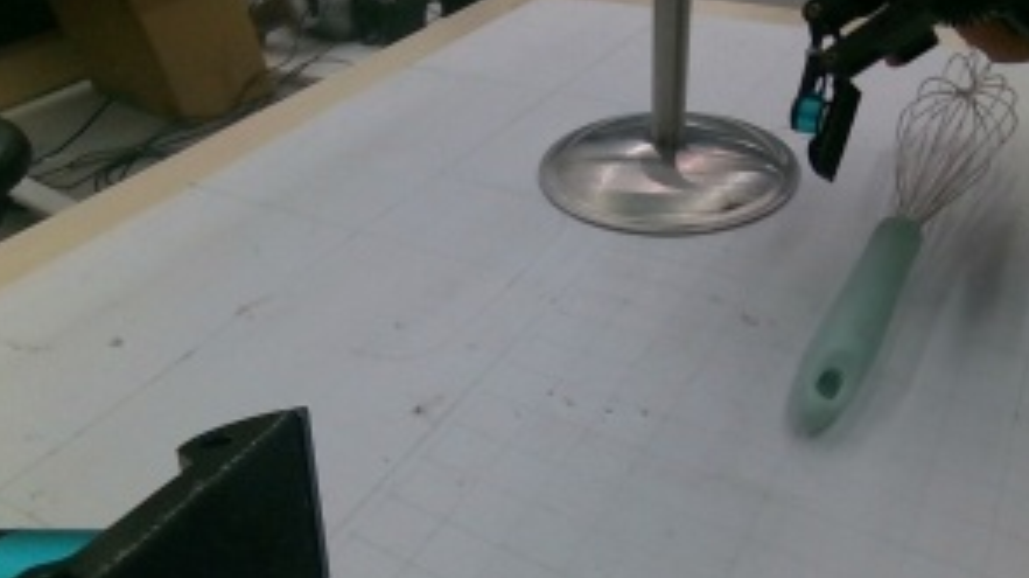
Assuming identical actual sizes, which would cover fewer pixels: the whisk or the pale green handle?

the whisk

In a re-render with exponential distance fog, which would show stronger contrast, the whisk or the pale green handle?

the pale green handle

Which side of the photo, bottom or top, should a crop start from so that the pale green handle disappears before the whisk?

bottom

